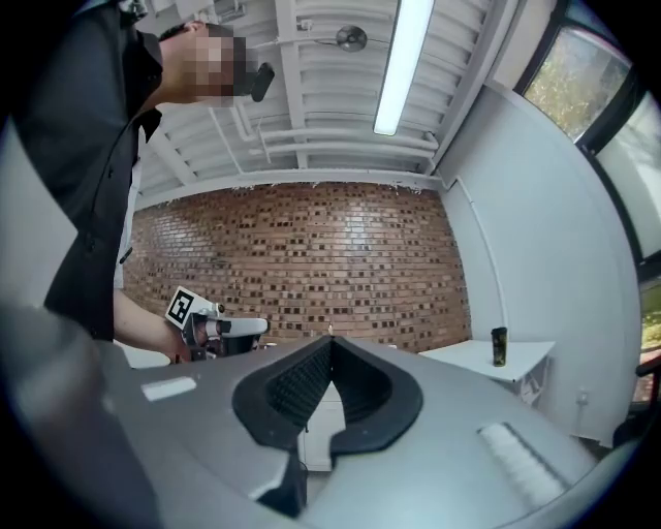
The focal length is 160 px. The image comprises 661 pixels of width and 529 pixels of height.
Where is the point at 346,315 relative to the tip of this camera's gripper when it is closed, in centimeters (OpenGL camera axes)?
(9.8, -36.4, -106.8)

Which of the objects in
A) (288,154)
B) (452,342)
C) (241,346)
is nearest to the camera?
(241,346)

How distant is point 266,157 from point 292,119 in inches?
18.10

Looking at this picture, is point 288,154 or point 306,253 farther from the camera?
point 288,154

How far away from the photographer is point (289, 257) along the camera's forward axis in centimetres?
131.0

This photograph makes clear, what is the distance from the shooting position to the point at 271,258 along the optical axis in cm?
130.1

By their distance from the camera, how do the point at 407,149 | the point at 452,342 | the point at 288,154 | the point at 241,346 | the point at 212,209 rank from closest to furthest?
the point at 241,346 < the point at 452,342 < the point at 407,149 < the point at 212,209 < the point at 288,154

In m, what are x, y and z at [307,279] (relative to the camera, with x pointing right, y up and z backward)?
(-0.224, -0.143, -1.256)

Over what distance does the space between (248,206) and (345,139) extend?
1.270 metres

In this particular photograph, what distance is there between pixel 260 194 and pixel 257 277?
92.3 centimetres

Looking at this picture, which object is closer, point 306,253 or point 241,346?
point 241,346

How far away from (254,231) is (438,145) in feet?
6.906

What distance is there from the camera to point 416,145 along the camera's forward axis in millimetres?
1281

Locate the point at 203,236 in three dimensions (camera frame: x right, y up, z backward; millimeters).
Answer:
(-1384, 273, -1363)

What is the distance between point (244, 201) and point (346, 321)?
1585 mm

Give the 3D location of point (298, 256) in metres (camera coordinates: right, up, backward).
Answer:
(-0.306, 0.044, -1.315)

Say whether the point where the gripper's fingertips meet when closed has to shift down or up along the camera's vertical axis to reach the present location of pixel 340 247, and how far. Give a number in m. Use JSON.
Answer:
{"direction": "up", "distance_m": 0.179}

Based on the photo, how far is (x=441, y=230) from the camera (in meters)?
1.458

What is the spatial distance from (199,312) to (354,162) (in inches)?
85.62

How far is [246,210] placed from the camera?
1466mm

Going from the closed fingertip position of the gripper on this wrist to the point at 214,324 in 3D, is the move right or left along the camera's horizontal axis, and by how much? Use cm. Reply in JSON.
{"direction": "left", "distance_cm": 20.1}

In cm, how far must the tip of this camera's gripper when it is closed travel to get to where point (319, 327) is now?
113.0

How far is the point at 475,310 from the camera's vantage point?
3.691 feet

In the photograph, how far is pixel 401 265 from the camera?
4.339 feet

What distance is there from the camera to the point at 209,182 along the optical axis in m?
1.606

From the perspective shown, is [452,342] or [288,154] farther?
[288,154]

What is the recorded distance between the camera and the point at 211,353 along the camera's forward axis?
21.0cm
